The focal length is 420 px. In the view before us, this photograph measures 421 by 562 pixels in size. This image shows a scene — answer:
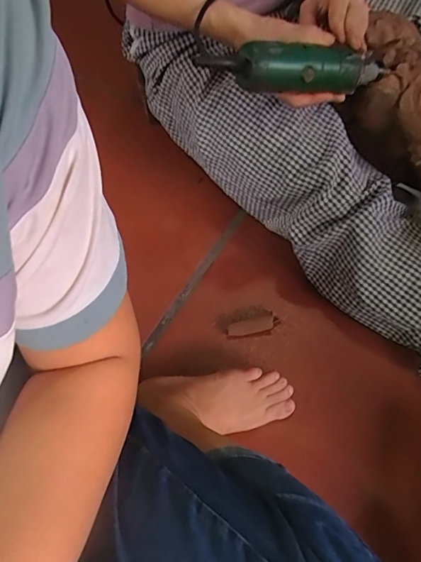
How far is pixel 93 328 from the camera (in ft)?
0.840

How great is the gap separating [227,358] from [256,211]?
23.3cm

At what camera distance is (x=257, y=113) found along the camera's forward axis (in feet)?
1.869

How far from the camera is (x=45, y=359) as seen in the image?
0.270 metres

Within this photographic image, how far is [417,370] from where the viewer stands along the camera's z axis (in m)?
0.565

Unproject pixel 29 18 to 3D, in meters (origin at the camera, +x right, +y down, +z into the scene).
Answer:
(-0.073, -0.106, 0.170)

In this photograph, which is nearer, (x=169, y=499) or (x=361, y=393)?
(x=169, y=499)

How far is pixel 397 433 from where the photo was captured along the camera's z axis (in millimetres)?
544

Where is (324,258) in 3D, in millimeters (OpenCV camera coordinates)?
(156, -31, 577)

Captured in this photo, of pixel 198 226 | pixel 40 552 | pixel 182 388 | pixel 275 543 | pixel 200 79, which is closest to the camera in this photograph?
pixel 40 552

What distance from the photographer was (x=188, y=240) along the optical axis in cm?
69.2

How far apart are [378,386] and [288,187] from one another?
0.297 meters

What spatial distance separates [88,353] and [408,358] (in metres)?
0.472

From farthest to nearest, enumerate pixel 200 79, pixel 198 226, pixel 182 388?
1. pixel 198 226
2. pixel 200 79
3. pixel 182 388

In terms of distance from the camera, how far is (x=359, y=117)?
0.543 m

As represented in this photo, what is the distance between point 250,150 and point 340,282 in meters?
0.219

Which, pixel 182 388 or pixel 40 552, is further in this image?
pixel 182 388

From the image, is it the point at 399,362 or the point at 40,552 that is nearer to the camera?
the point at 40,552

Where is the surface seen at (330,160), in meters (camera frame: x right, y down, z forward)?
(0.153, -0.154, 0.536)

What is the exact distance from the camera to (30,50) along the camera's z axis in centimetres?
17.0

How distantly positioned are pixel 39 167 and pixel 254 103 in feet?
1.468

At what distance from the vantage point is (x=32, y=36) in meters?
0.171

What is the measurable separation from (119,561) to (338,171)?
0.471 meters
